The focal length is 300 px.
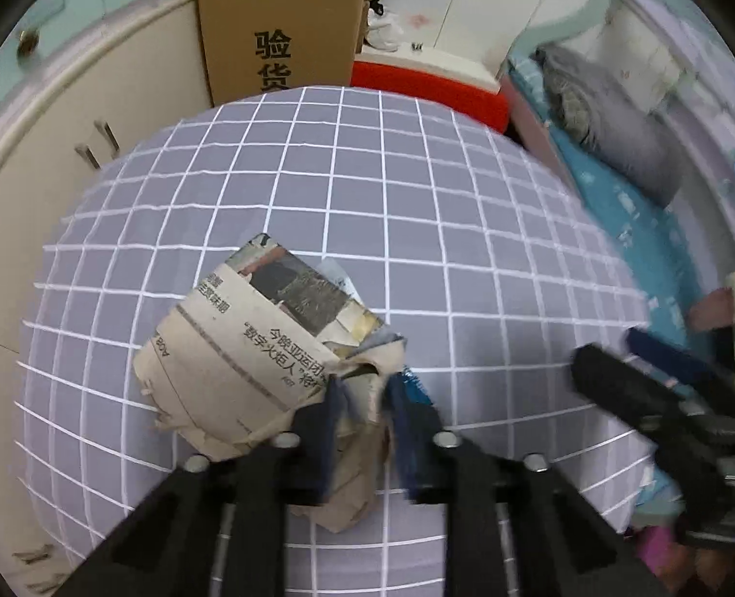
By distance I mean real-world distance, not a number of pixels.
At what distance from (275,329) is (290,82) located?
90.4cm

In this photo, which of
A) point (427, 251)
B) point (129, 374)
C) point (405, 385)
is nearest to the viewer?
point (405, 385)

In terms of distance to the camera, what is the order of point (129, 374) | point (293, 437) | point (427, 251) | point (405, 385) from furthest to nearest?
point (427, 251)
point (129, 374)
point (405, 385)
point (293, 437)

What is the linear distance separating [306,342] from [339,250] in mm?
67

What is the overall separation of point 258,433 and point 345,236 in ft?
0.405

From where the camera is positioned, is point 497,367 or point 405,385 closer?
point 405,385

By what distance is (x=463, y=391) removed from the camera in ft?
0.515

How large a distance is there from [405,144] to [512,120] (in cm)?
132.6

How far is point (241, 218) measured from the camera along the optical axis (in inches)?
6.92

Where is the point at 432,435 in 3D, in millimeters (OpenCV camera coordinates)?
(19, 40, 79)

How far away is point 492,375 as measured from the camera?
0.536 ft

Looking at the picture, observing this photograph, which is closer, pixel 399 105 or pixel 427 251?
pixel 427 251

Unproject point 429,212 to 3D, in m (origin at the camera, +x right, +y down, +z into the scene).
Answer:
(0.044, -0.061, 0.201)

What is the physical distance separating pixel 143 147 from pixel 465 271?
0.296 m

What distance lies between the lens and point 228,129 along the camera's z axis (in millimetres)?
206

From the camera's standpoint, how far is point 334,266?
0.171 m

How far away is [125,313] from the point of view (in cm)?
13.9

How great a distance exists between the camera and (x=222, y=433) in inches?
4.43

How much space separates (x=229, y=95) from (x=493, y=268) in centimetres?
97.9

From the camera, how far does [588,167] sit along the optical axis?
2.696ft

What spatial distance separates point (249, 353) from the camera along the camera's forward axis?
12.8cm

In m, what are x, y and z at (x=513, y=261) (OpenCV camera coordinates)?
(0.107, -0.028, 0.198)

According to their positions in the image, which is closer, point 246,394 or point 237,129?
point 246,394
